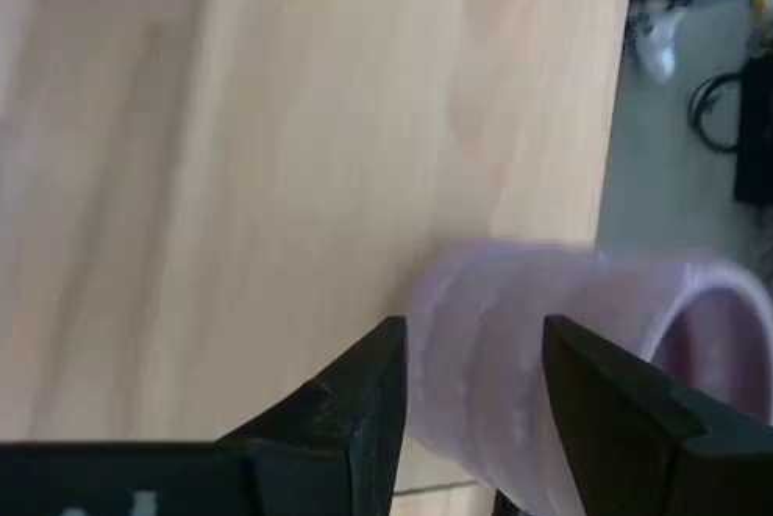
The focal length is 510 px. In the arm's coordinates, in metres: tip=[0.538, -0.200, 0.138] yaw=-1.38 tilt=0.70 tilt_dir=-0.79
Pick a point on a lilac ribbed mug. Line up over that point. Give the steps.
Lilac ribbed mug: at (678, 307)
Spot straight below the gripper: (319, 297)
Offset right in the image: about 0.053 m
Offset up in the image: about 0.003 m
Image right, in the arm's axes = (cos(yaw), sin(yaw)) = (cos(-1.38), sin(-1.38)) = (0.190, -0.982)
Image up, in the arm's axes = (-sin(yaw), cos(yaw)) = (0.982, 0.190)
Move = offset right * image right + offset up * image up = 0.053 * (0.190, -0.982) + 0.003 * (0.982, 0.190) = (0.013, -0.051) m
New position = tip + move = (0.538, -0.200) + (0.013, -0.051) = (0.551, -0.251) m
Distance to move = sqrt(0.013^2 + (-0.051)^2) = 0.053 m
Lined up to begin with (within 0.02 m)? 0.053 >= 0.02, so no
